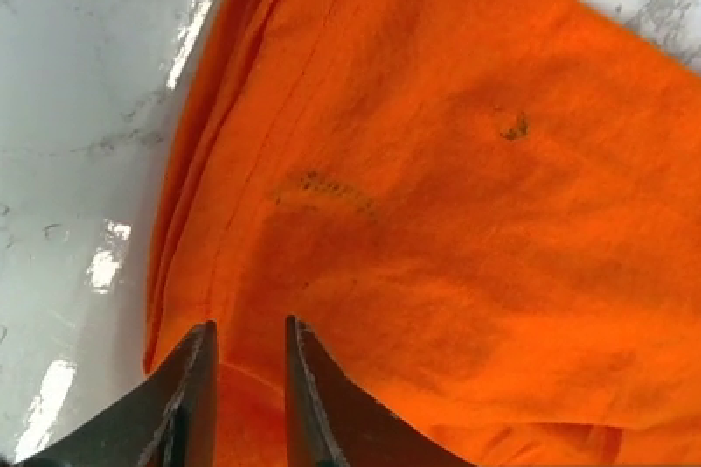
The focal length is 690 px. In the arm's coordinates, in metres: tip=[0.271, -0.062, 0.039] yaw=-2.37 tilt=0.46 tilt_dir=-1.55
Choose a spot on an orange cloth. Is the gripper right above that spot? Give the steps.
Orange cloth: at (534, 230)
Going straight down, the gripper lands at: (220, 289)
Gap right in the image ≈ 0.078 m
Gap up in the image ≈ 0.010 m
Image right, in the arm's axes = (cos(yaw), sin(yaw)) = (cos(-2.37), sin(-2.37)) = (-0.717, -0.697)
Image up, in the arm's axes = (-sin(yaw), cos(yaw)) = (0.697, -0.717)
Move = gap right × image right + gap up × image up = 0.078 × (-0.717, -0.697) + 0.010 × (0.697, -0.717) = (-0.049, -0.062) m
Goal = tip + move = (0.271, -0.062) + (-0.049, -0.062) = (0.222, -0.124) m
Distance to move = √((-0.049)² + (-0.062)²) = 0.079 m
Lined up (within 0.02 m)? 0.079 ≥ 0.02, so no
